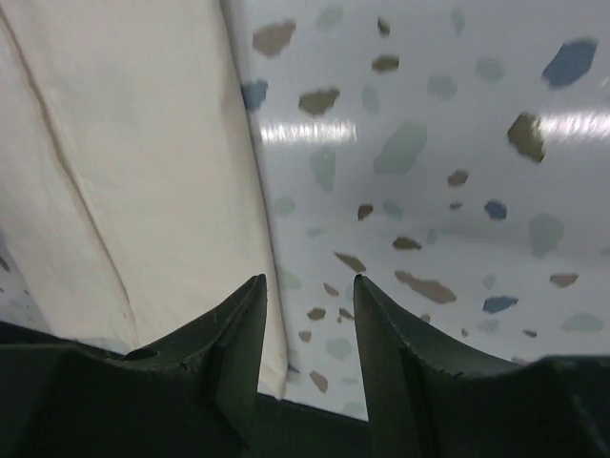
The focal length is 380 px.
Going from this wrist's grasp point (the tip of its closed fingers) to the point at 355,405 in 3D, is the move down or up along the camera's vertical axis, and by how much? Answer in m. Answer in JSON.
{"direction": "down", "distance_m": 0.099}

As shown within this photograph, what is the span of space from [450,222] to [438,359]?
4.34 inches

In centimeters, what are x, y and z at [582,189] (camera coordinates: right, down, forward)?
(10.1, -1.7, 13.8)

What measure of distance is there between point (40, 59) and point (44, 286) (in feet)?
0.716

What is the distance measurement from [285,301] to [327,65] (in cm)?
13.7

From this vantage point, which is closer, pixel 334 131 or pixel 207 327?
pixel 207 327

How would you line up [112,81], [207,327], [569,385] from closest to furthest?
1. [569,385]
2. [207,327]
3. [112,81]

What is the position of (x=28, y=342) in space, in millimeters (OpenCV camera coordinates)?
(-314, 118, 409)

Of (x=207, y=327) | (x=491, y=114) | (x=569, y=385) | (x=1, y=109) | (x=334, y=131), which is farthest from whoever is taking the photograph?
(x=1, y=109)

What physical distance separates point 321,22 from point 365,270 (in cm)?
11.5

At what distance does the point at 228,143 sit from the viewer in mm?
186

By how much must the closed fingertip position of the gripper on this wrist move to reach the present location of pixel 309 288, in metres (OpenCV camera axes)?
(-0.001, 0.013, 0.067)

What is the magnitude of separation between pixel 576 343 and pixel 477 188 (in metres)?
0.089

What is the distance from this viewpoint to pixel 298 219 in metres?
0.194

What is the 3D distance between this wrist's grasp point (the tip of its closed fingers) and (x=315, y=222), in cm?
4.9

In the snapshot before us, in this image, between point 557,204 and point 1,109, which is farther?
point 1,109

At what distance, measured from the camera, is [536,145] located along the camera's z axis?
13.7 cm

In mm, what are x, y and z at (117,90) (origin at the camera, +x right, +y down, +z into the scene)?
(-102, -76, 194)

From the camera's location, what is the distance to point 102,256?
27.3cm

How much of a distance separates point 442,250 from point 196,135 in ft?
0.437

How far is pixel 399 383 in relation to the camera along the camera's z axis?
0.216ft

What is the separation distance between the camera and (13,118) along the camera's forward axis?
23.5cm

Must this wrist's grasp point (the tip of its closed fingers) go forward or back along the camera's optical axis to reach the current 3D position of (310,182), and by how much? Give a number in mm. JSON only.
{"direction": "forward", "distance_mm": 31}

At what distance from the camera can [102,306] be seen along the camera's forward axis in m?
0.314

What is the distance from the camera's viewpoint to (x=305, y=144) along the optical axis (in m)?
0.171

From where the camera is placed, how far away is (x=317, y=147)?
17.0 centimetres

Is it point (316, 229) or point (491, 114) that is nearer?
point (491, 114)
